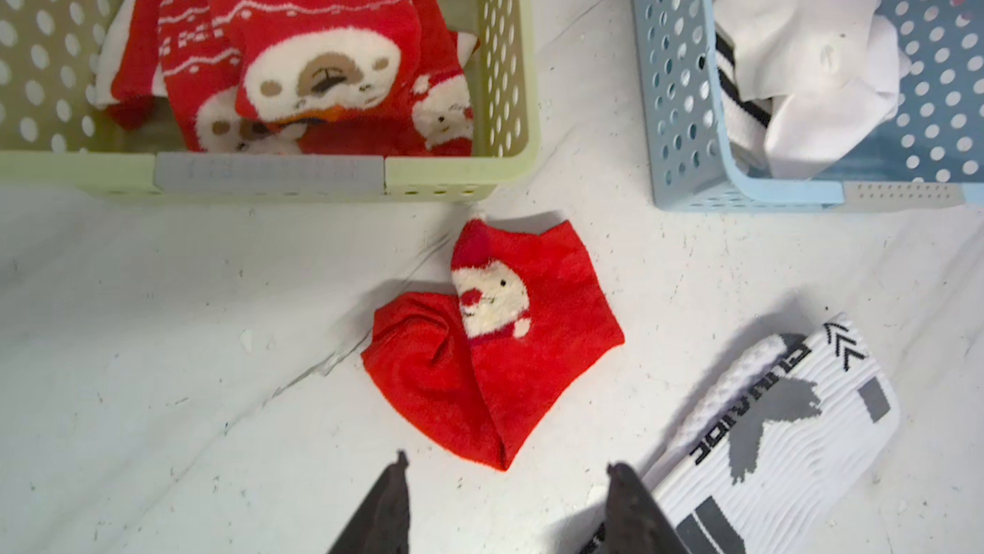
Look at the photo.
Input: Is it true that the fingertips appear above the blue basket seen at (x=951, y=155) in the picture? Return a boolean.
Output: false
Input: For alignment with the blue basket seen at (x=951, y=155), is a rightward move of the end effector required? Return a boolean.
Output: true
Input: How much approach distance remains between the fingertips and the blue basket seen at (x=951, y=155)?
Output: 9.2in
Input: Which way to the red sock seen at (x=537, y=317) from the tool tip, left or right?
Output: right
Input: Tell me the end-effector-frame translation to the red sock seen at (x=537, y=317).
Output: 0.5in right, 2.7in down, 5.5in forward
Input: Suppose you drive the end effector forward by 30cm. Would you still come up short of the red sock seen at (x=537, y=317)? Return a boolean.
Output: false
